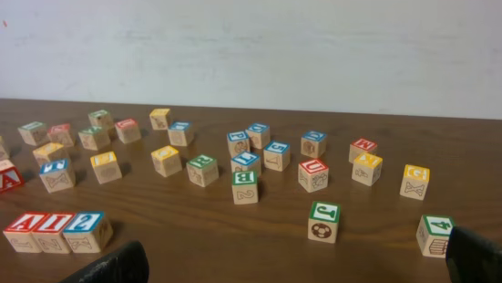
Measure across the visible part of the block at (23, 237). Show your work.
Actual size ≈ 4.0 cm
Opposite edges: (20, 252), (29, 213)
Size in pixels = √((29 − 20)² + (252 − 213)²) = 40 px
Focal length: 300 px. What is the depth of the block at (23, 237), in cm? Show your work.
Distance = focal length × actual size / size in pixels = 300 × 4.0 / 40 = 30.0 cm
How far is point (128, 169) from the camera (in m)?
0.441
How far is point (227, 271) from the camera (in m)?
0.288
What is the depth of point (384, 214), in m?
0.354
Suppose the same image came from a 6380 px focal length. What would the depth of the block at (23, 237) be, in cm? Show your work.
Distance = focal length × actual size / size in pixels = 6380 × 4.0 / 40 = 638.0 cm
